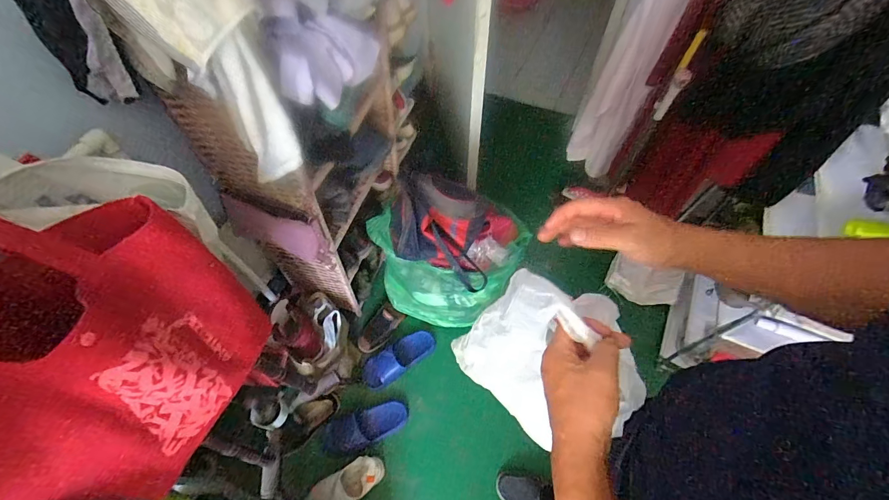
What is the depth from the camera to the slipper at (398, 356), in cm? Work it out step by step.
Edges: (363, 382), (434, 336)
Actual size across the view ≈ 33.0 cm
Size in pixels = sqrt((434 - 363)^2 + (382 - 336)^2) = 85 px
Focal length ≈ 380 px
Distance = focal length * actual size / size in pixels = 380 * 33.0 / 85 = 147.5 cm
